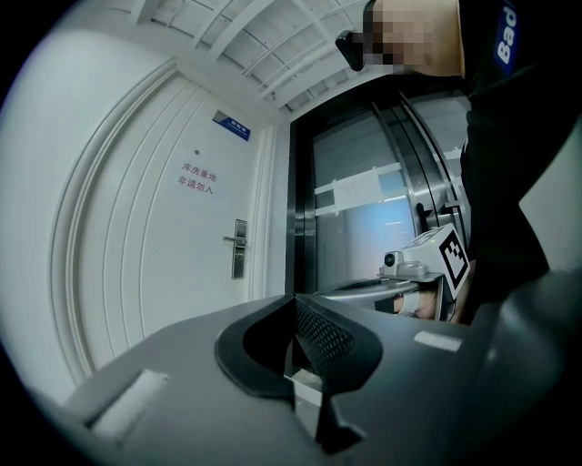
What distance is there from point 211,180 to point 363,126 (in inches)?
50.43

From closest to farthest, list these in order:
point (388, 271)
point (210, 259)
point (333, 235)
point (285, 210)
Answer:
point (388, 271) < point (210, 259) < point (333, 235) < point (285, 210)

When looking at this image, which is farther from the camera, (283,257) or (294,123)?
(294,123)

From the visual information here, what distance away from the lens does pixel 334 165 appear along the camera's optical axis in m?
1.086

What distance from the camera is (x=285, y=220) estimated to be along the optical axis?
109.2 cm

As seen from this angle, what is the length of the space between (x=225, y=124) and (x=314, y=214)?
962mm

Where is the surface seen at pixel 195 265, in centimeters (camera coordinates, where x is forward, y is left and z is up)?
(57.7, 47.4, -17.1)

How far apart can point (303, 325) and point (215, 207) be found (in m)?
0.771

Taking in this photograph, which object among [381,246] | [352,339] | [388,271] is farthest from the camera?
[381,246]

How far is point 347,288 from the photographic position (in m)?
0.142

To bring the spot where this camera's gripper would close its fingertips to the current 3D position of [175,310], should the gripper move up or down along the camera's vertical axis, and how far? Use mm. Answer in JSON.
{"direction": "down", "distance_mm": 315}

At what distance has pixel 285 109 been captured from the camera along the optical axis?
1.374 meters

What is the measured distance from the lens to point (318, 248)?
3.395 ft

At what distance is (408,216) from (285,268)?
90.6 cm

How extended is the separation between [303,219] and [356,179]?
531mm

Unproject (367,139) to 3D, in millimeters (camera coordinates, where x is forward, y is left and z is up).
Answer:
(917, -611, 743)

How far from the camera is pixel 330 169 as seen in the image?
110.3cm

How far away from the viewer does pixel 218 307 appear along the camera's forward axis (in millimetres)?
623

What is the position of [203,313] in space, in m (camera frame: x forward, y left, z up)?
(0.554, 0.452, -0.419)

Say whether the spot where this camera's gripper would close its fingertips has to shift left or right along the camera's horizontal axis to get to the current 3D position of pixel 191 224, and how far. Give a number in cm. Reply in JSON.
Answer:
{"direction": "left", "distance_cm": 51.0}

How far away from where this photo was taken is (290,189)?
1.158 m

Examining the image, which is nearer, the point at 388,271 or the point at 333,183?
the point at 388,271

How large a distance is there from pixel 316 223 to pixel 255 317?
3.435 feet

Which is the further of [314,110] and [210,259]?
[314,110]

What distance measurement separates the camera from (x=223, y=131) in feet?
2.467

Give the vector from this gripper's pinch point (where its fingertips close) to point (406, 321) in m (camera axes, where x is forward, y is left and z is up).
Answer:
(-0.054, -0.057, 0.001)

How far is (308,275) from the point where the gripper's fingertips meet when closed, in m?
0.972
